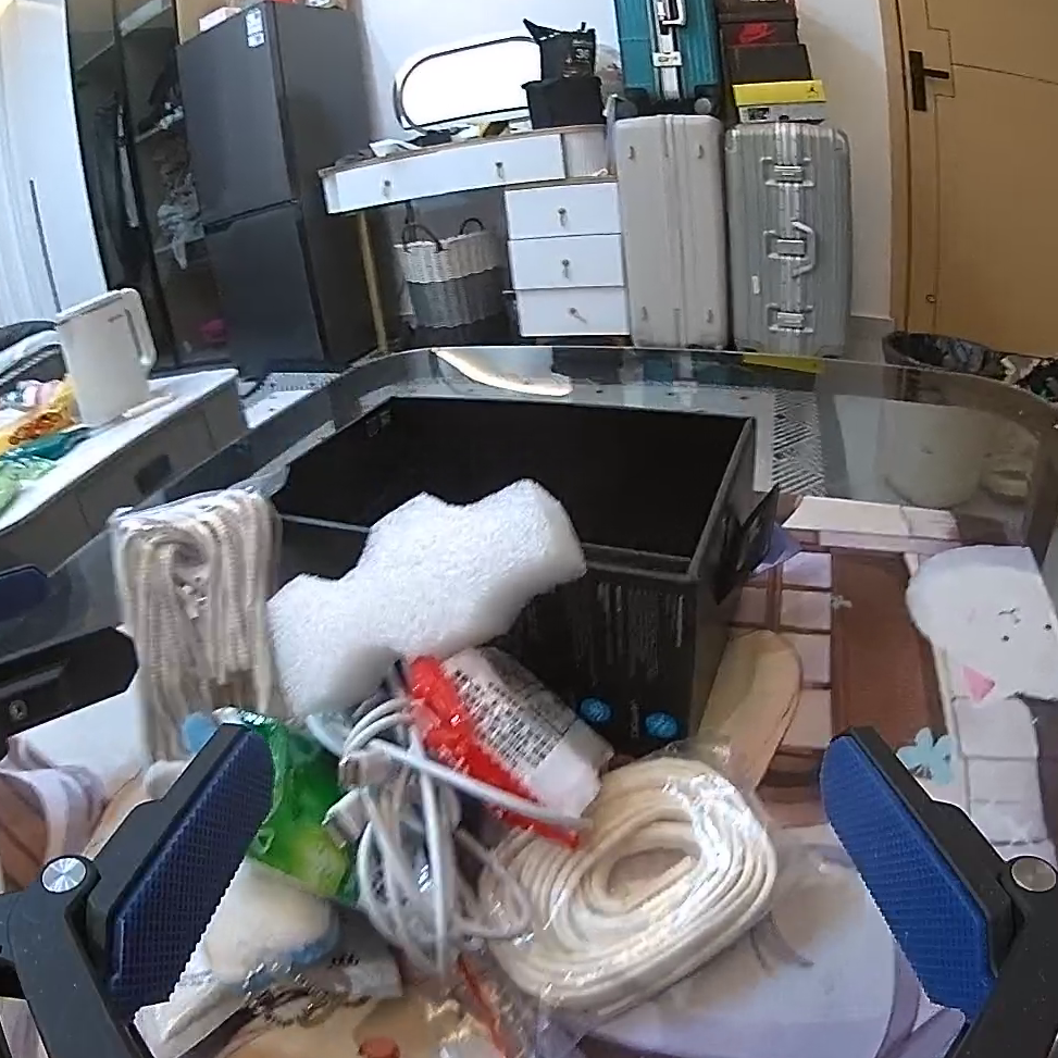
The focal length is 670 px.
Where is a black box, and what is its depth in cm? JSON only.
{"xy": [736, 2], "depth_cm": 163.7}
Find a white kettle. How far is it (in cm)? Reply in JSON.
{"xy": [109, 346], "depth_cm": 100.0}
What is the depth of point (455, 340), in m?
2.212
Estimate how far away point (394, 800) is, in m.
0.160
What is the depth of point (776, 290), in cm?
181.5
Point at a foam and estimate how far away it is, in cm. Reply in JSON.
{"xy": [447, 576], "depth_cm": 17.3}
